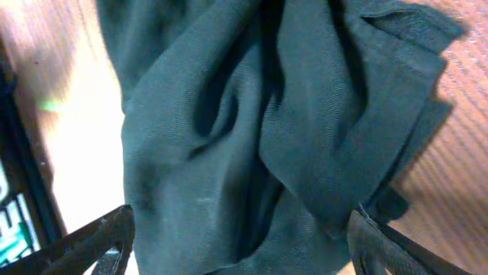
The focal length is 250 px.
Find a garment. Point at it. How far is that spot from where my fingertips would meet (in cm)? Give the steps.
Where the fingertips would meet: at (241, 227), depth: about 9.5 cm
Garment: at (282, 111), depth: about 12.8 cm
Ahead = object depth - fingertip depth = 12.8 - 9.5 = 3.3 cm
Right of the fingertips: about 2.1 cm
Down from the fingertips: about -4.8 cm
Straight-line distance = sqrt(ahead^2 + right^2 + down^2) = sqrt(3.3^2 + 2.1^2 + (-4.8)^2) = 6.2 cm
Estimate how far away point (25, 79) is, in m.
0.252
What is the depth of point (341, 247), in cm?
12.0
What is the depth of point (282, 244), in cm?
13.8
